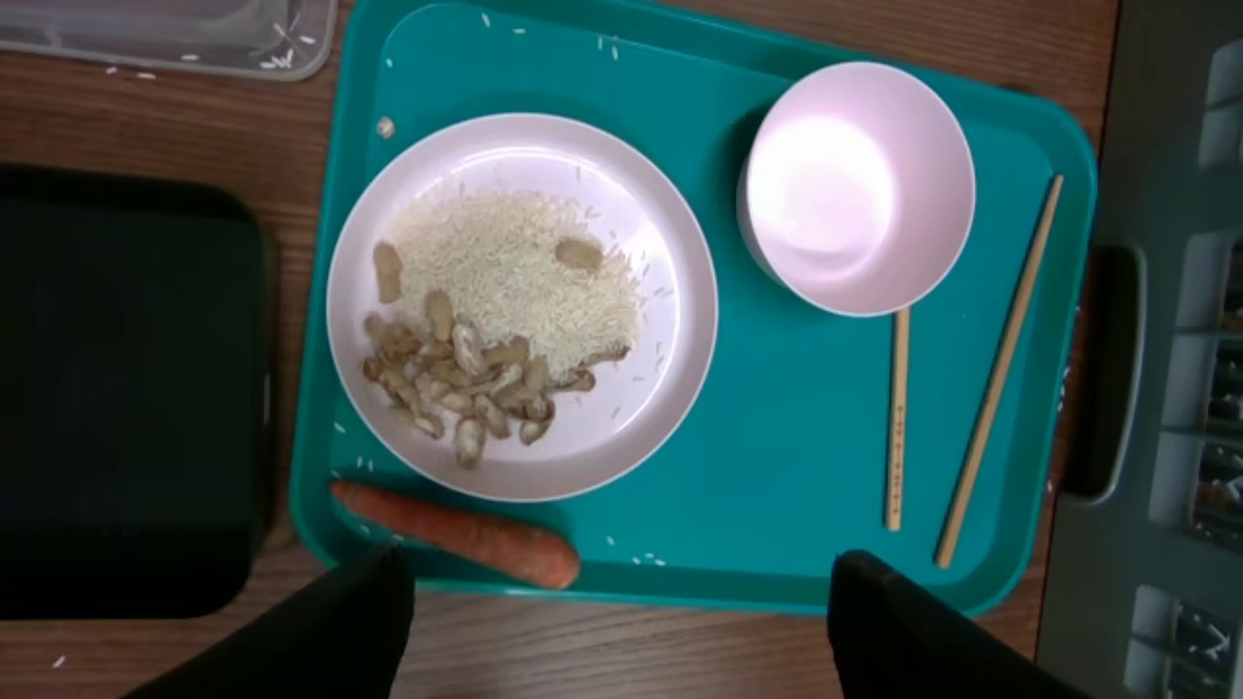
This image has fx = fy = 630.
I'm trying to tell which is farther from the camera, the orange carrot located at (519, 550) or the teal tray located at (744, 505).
the teal tray
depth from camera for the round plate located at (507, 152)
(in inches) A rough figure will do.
12 inches
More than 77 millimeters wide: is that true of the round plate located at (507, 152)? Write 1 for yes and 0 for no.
1
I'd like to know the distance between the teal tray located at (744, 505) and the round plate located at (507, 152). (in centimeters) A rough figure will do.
23 centimeters
